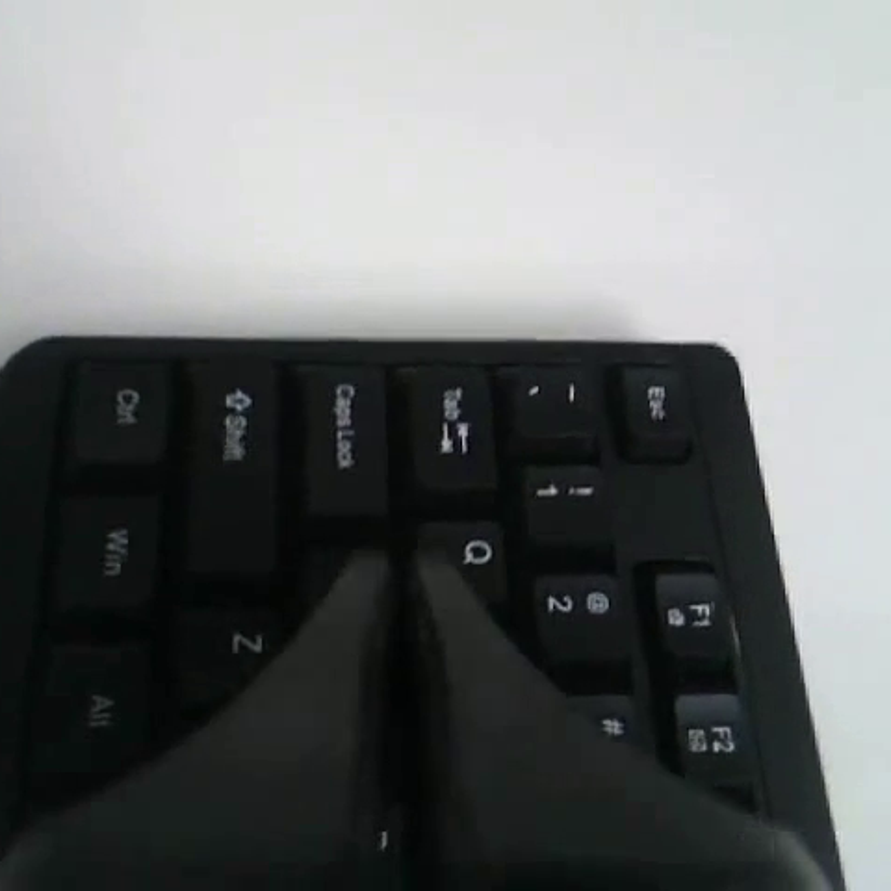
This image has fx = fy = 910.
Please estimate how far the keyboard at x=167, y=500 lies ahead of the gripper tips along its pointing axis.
Around 3.7 centimeters to go.
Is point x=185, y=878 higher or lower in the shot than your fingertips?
In the shot, point x=185, y=878 appears lower than the fingertips.
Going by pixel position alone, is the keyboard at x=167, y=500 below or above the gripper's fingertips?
In the picture, the keyboard at x=167, y=500 is above the gripper's fingertips.
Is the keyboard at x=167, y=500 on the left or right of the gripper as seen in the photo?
Should be left.
